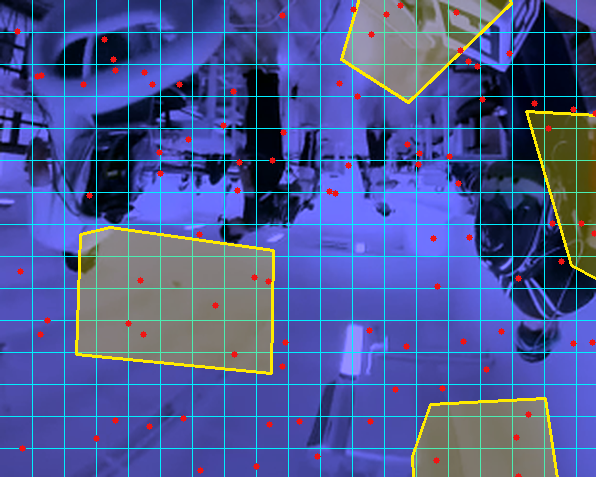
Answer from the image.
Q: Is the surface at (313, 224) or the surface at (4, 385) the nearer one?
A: The surface at (4, 385).
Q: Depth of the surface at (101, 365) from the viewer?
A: Approx. 314 cm.
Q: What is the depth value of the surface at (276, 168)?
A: Approx. 247 cm.
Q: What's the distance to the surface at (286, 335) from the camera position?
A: Approx. 457 cm.
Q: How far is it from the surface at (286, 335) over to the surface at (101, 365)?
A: Approx. 259 cm.
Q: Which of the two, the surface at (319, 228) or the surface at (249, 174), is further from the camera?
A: The surface at (319, 228).
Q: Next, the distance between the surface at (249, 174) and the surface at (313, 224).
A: Approx. 329 cm.
